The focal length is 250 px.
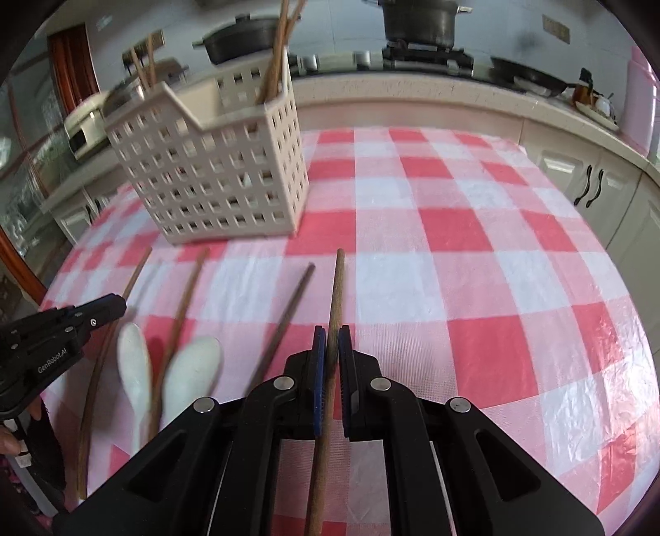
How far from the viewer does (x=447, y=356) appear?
129 mm

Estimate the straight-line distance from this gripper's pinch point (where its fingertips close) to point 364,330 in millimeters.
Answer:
26

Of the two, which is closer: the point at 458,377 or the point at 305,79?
the point at 458,377

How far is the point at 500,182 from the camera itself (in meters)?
0.240

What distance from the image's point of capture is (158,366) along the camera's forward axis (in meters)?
0.141

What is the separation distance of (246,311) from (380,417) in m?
0.125

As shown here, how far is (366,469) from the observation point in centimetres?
9.6

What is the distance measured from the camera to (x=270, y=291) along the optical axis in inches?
6.87

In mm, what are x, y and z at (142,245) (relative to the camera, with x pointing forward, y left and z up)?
(241, 224, 32)

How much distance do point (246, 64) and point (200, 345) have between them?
0.740 feet

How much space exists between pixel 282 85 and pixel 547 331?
25.9 cm

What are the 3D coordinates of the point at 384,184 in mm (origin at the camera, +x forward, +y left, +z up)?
(249, -54, 91)

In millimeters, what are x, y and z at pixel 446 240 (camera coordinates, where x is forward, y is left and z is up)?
(187, -92, 25)

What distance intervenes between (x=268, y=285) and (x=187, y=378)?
8.6 centimetres

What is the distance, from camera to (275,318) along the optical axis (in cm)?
16.0

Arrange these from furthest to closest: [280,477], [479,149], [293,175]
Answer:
[479,149]
[293,175]
[280,477]

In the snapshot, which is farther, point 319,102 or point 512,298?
point 319,102

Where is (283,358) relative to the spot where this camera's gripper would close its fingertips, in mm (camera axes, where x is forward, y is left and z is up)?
(11, 29, -13)

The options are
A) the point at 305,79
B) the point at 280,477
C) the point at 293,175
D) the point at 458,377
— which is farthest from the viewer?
the point at 305,79

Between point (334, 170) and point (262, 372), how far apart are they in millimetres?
232

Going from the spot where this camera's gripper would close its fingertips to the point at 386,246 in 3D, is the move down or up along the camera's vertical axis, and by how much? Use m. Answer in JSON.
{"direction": "up", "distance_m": 0.056}

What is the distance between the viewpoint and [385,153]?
30.0 centimetres

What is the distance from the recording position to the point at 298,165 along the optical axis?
205mm

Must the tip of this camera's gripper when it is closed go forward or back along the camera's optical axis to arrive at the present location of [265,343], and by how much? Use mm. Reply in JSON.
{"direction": "forward", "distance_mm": 19}

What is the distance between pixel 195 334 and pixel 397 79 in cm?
41.8

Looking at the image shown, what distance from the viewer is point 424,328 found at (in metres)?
0.143

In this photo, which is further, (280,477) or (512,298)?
(512,298)
